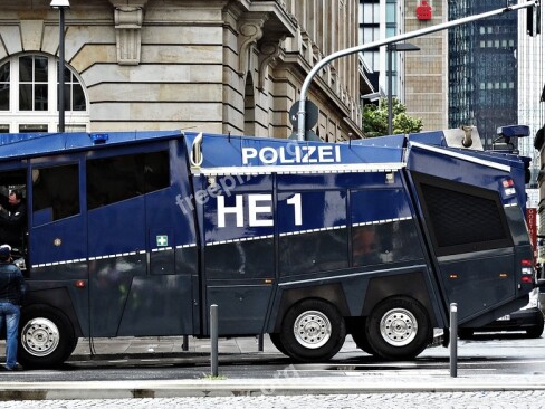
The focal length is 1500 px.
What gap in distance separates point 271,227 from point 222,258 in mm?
852

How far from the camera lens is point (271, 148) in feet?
72.1

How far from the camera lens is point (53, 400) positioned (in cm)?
1603

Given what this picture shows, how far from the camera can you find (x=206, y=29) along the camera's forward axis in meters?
30.9

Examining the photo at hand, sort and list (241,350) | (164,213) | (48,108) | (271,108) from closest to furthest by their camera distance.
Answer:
1. (164,213)
2. (241,350)
3. (48,108)
4. (271,108)

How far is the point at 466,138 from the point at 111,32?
10.5 metres

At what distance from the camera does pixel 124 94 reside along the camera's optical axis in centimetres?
3083

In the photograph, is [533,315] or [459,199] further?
[533,315]

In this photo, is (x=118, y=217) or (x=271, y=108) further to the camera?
(x=271, y=108)

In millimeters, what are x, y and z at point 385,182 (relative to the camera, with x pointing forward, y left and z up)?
(22164, -1669, 321)

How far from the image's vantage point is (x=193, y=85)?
30.9 metres

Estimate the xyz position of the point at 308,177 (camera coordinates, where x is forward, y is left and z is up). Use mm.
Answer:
(22051, -532, 401)

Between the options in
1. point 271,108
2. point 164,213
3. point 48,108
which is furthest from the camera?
point 271,108

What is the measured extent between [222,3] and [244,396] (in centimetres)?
1593

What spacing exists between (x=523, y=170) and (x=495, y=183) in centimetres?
57

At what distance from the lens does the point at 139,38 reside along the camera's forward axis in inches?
1208

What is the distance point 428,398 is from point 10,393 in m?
4.47

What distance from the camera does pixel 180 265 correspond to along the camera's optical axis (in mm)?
21851

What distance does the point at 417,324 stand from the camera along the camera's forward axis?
22174 millimetres

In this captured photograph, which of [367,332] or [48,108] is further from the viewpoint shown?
[48,108]

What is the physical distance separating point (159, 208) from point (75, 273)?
155 cm

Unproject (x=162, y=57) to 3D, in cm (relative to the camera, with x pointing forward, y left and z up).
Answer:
(3089, 226, 302)

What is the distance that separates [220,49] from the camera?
30836mm
